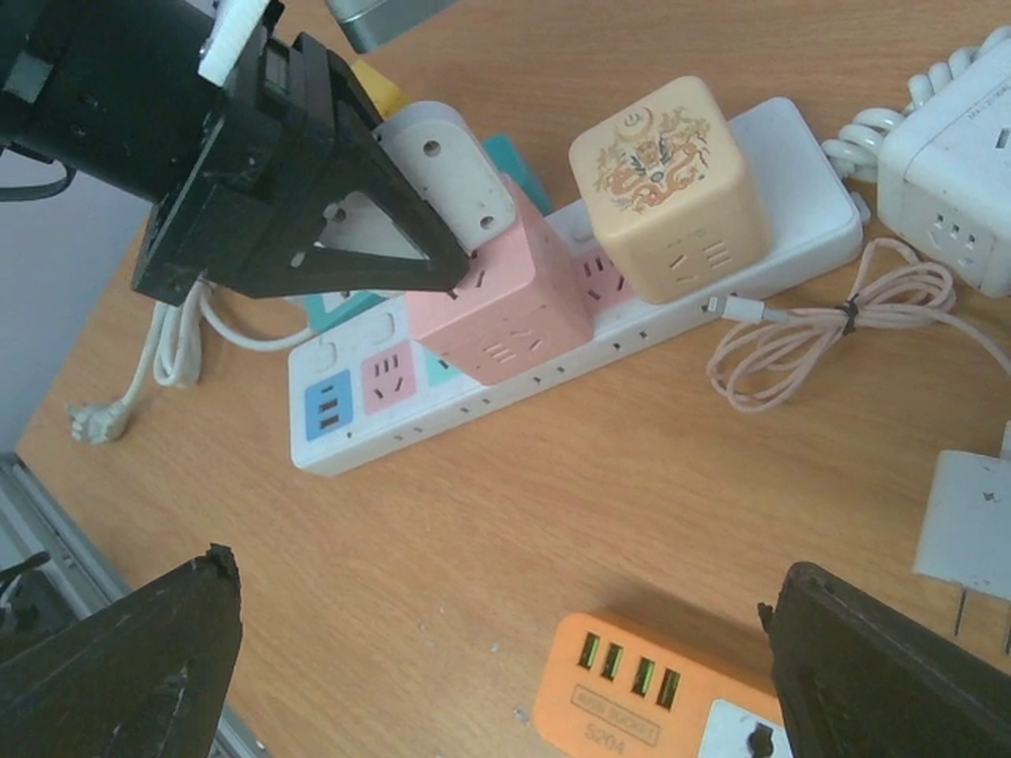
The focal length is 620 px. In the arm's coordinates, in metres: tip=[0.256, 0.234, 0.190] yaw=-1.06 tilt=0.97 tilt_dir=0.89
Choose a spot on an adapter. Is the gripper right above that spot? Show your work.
Adapter: pixel (620, 694)
Spot straight below the gripper: (730, 630)
Gap right in the image ~ -0.036 m
Gap up in the image ~ -0.022 m
Image right, in the arm's axes = (cos(yaw), sin(yaw)) = (cos(-1.06), sin(-1.06)) = (0.489, -0.872)
Image up, in the arm's axes = (-sin(yaw), cos(yaw)) = (0.872, 0.489)
Move = gap right * image right + gap up * image up = -0.036 * (0.489, -0.872) + (-0.022) * (0.872, 0.489) = (-0.037, 0.021) m
Target = tip + move = (0.256, 0.234) + (-0.037, 0.021) = (0.219, 0.255) m
Distance to move = sqrt((-0.037)**2 + 0.021**2) = 0.043 m
Lined up (within 0.02 m)? 0.043 >= 0.02, so no
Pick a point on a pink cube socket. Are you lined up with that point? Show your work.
Pink cube socket: pixel (517, 315)
Spot straight below the gripper: (730, 630)
Gap right in the image ~ -0.051 m
Gap up in the image ~ 0.113 m
Image right, in the arm's axes = (cos(yaw), sin(yaw)) = (cos(-1.06), sin(-1.06)) = (0.489, -0.872)
Image up, in the arm's axes = (-sin(yaw), cos(yaw)) = (0.872, 0.489)
Move = gap right * image right + gap up * image up = -0.051 * (0.489, -0.872) + 0.113 * (0.872, 0.489) = (0.074, 0.100) m
Target = tip + move = (0.256, 0.234) + (0.074, 0.100) = (0.330, 0.334) m
Distance to move = sqrt(0.074**2 + 0.100**2) = 0.124 m
Lined up (within 0.02 m)? 0.124 >= 0.02, so no
